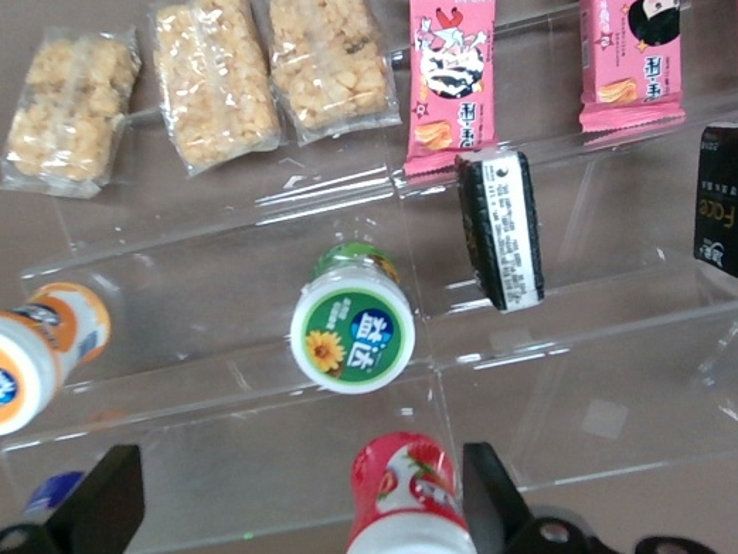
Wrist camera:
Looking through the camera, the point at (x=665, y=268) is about 16 inches away.
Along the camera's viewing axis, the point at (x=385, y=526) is 8 inches out.
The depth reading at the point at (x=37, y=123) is 13 inches.
